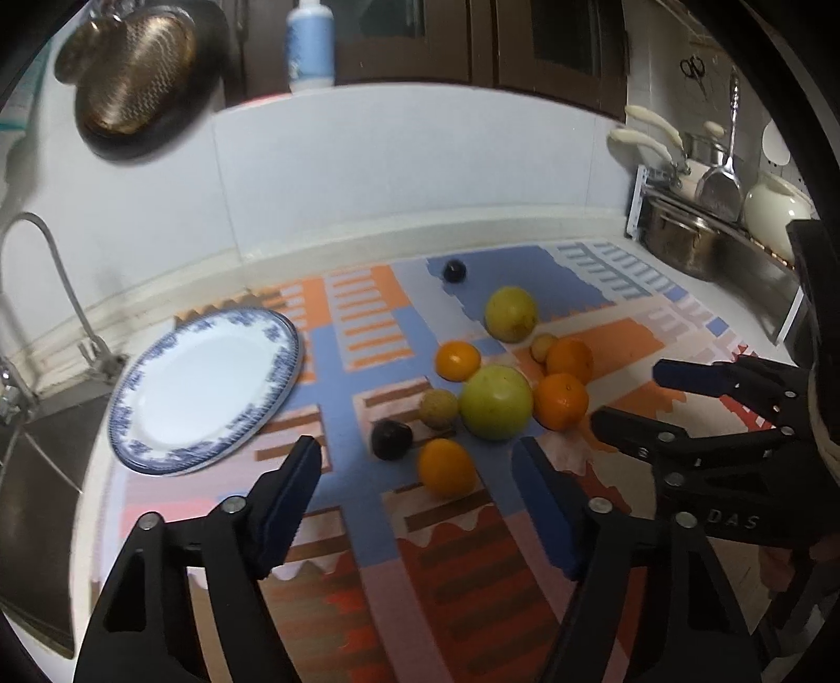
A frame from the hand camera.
> If each object's y is its pixel distance from the top edge of the image, which is nearer zero, the dark plum or the yellow fruit located at (511, 314)?
the yellow fruit
> When grasped by the same hand, would the yellow fruit located at (511, 314) stick out less far from the fingers than the dark plum?
no
> If a slot were just wide enough for the dark plum to pass through, could the yellow fruit located at (511, 314) pass through it too?
no
> In pixel coordinates with the origin at the top-left and y increasing downward, which has the smaller y value: the yellow fruit located at (511, 314) or the dark plum?
the yellow fruit
